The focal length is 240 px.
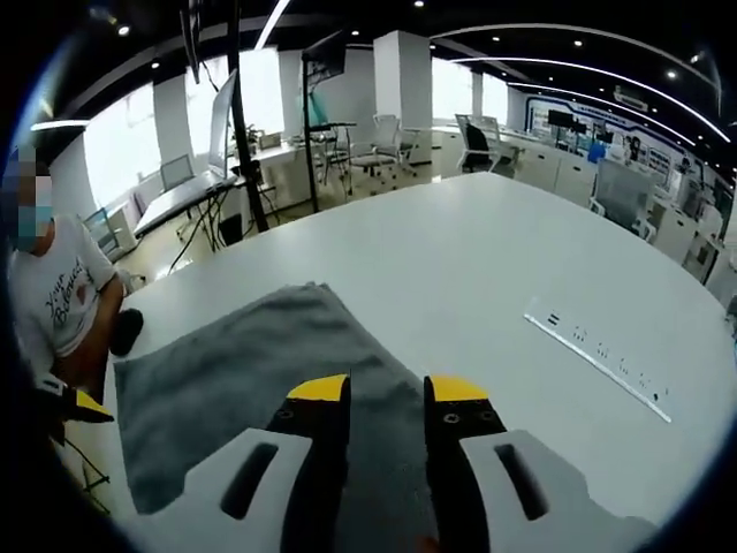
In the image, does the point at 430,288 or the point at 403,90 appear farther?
the point at 403,90

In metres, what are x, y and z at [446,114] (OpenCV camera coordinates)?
(1.421, -3.361, 4.409)

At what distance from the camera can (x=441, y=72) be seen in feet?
12.78

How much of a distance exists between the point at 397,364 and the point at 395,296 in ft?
0.32

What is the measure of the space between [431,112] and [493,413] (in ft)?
15.70

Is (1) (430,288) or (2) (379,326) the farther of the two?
(1) (430,288)

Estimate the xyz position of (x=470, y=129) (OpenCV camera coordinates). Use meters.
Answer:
(0.859, -1.338, 1.954)

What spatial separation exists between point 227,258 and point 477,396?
1.512 ft

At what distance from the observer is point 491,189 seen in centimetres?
64.3

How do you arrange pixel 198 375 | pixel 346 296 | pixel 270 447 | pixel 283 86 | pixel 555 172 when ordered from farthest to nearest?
1. pixel 283 86
2. pixel 555 172
3. pixel 346 296
4. pixel 198 375
5. pixel 270 447

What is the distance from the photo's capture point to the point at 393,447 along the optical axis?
151 mm

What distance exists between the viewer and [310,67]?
4.069 ft

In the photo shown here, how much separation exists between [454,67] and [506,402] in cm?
628.7

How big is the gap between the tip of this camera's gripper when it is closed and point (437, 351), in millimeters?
114

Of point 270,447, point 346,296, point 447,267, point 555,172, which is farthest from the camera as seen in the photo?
point 555,172

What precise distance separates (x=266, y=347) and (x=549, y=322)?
0.33 meters

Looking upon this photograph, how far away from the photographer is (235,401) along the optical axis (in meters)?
0.18

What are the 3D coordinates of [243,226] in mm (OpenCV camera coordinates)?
(-1165, -357, 1805)

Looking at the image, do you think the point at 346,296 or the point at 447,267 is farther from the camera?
the point at 447,267

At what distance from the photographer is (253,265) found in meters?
0.37

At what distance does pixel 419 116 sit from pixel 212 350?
4510 mm

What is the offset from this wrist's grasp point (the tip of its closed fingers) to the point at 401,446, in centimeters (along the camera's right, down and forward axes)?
(0.4, 8.3, 2.4)

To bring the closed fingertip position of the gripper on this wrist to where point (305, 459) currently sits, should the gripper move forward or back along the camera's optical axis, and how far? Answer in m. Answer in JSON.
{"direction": "back", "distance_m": 0.082}

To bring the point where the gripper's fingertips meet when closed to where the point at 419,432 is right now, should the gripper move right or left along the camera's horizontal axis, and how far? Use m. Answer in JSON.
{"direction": "right", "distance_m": 0.020}

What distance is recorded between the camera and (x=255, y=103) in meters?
3.11

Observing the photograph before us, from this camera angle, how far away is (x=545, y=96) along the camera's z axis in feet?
14.13

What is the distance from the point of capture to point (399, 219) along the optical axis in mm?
482
